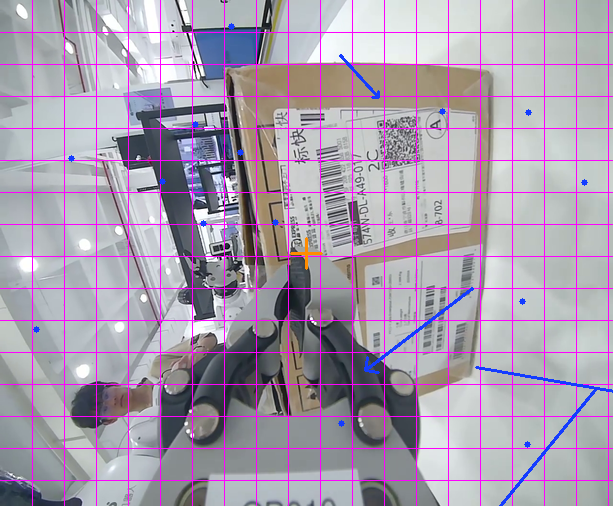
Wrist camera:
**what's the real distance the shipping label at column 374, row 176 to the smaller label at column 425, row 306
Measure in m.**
0.099 m

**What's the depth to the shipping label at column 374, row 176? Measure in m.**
0.133 m

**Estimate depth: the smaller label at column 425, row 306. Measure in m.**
0.163 m

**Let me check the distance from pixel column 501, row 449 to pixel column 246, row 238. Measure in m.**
0.260 m

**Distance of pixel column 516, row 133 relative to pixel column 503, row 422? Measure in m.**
0.210 m

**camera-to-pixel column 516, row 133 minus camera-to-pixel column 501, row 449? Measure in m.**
-0.046 m

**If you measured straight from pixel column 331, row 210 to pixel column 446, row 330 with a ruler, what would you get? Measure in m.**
0.131 m

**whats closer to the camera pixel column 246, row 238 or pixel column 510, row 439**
pixel column 246, row 238

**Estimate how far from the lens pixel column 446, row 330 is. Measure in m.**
0.173 m

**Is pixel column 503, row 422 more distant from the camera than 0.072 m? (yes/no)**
yes

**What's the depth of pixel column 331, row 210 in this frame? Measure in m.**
0.132 m

